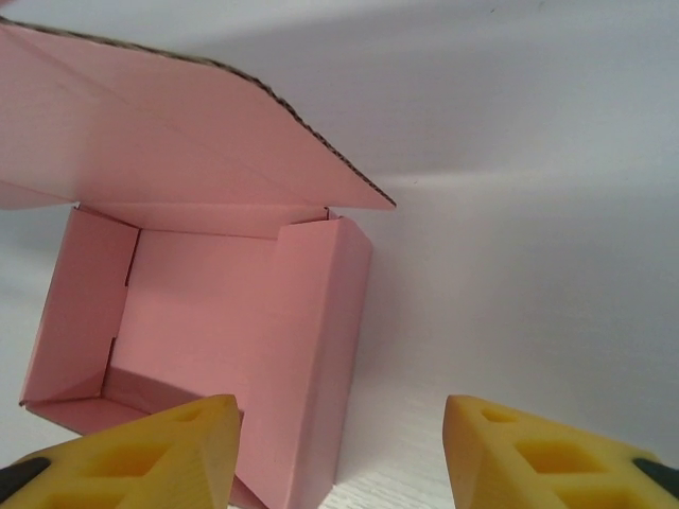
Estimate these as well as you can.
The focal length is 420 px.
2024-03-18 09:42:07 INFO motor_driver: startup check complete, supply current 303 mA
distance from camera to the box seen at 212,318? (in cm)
20.6 cm
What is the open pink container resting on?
It is resting on a white surface.
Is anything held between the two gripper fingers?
No, the gripper isn't holding anything between its fingers.
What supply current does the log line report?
The log line reports a supply current of 303 mA.
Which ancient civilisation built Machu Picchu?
The Inca
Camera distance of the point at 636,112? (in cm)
14.2 cm
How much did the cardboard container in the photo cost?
Can't tell from the photo
